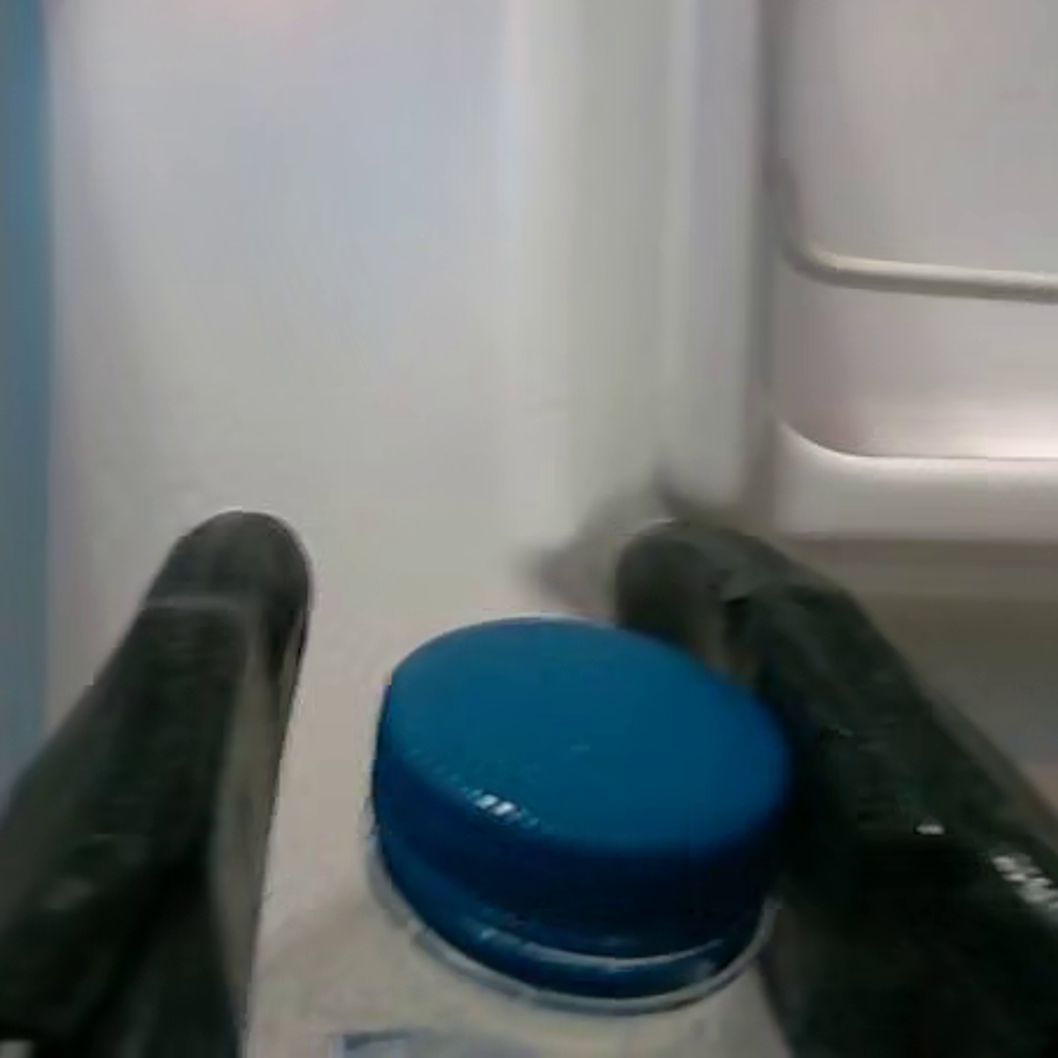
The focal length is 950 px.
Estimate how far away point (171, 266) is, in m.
0.148
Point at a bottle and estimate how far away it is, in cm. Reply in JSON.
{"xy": [560, 900], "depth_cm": 6.3}
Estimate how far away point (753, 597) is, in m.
0.078
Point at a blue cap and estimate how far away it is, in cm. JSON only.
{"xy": [581, 788], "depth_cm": 6.5}
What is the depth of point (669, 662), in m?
0.077
